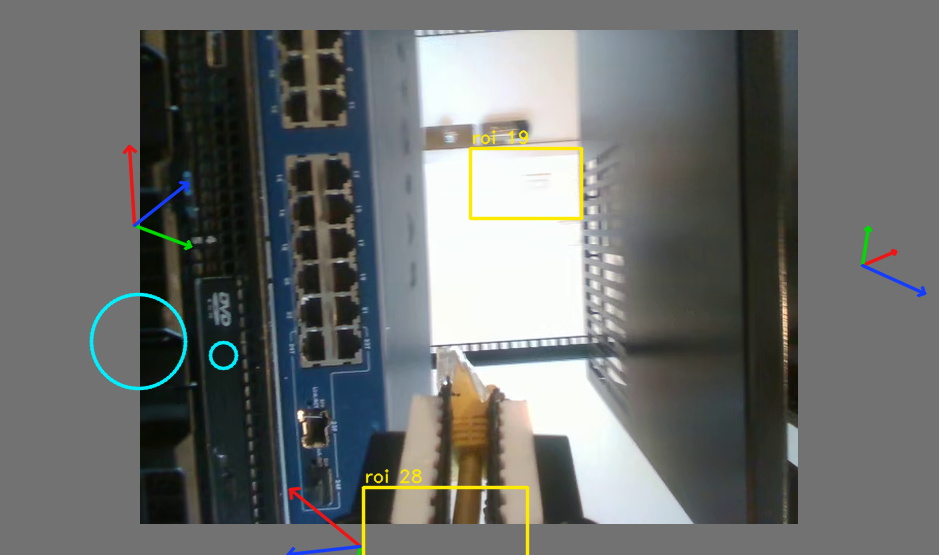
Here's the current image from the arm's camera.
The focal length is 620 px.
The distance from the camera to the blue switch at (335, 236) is 25.8 centimeters.
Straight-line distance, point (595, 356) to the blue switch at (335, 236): 44.0 centimeters.
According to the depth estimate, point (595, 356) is 64.6 centimeters from the camera.
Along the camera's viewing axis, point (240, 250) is 24.7 centimeters out.
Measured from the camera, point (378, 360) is 26.3 centimeters away.
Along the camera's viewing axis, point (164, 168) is 24.2 centimeters out.
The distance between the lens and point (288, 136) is 25.3 centimeters.
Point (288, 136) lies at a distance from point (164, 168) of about 4.8 centimeters.
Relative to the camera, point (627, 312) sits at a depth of 48.5 centimeters.
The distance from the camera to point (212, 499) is 25.4 centimeters.
